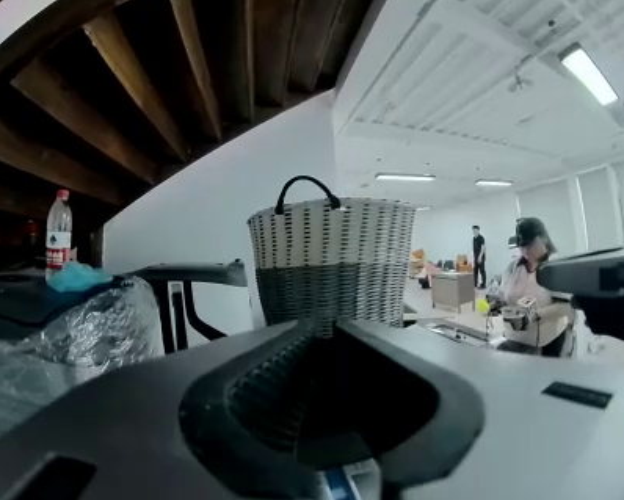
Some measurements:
[INFO] further back: the spot at pixel (319, 171) or the spot at pixel (242, 276): the spot at pixel (319, 171)
[INFO] the spot at pixel (417, 68) to the spot at pixel (538, 234) dist: 1.59 m
[INFO] farther from viewpoint the spot at pixel (489, 99) vs the spot at pixel (229, 311): the spot at pixel (489, 99)
[INFO] the spot at pixel (417, 68) camera range: 1.50 m
[INFO] the spot at pixel (538, 234) z-depth: 1.02 m
[INFO] sensor-to-spot at pixel (187, 232) distance: 1.58 m
[INFO] the spot at pixel (187, 232) to the spot at pixel (319, 171) dist: 1.09 m
